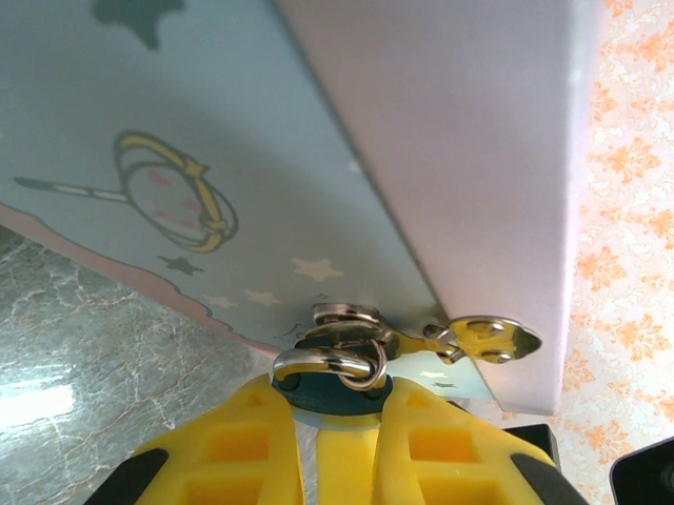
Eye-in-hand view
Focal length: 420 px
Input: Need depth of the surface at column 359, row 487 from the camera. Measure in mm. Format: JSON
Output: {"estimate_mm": 107}
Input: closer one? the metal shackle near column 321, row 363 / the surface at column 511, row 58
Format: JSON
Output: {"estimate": "surface at column 511, row 58"}
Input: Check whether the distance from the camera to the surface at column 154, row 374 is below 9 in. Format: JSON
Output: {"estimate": true}
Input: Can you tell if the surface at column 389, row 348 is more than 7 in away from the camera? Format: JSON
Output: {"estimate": false}
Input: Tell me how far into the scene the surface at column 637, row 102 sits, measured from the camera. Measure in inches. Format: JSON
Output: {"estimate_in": 20.6}
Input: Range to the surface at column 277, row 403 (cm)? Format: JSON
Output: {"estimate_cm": 7.9}
